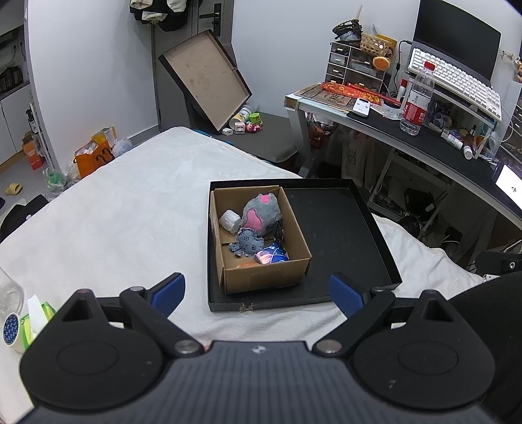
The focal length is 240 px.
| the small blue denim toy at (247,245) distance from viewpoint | 50.4 cm |
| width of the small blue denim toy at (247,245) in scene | 6.5 cm |
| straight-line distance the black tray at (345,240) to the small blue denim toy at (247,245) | 24.3 cm |
